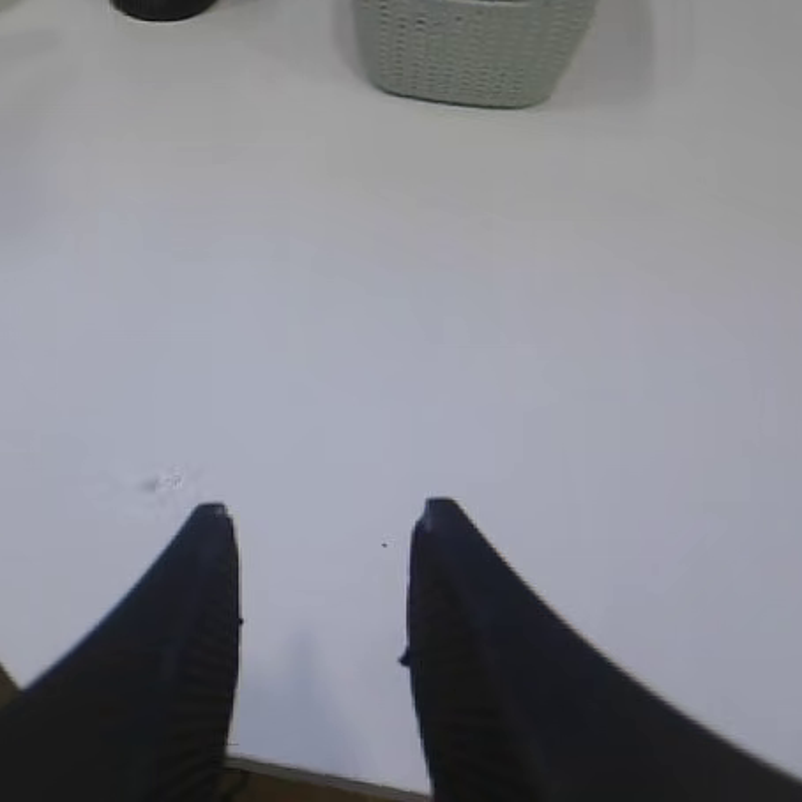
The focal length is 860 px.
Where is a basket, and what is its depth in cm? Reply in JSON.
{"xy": [484, 52], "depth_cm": 50.1}
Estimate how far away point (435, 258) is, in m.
0.459
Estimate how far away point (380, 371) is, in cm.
41.1
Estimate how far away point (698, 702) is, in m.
0.319
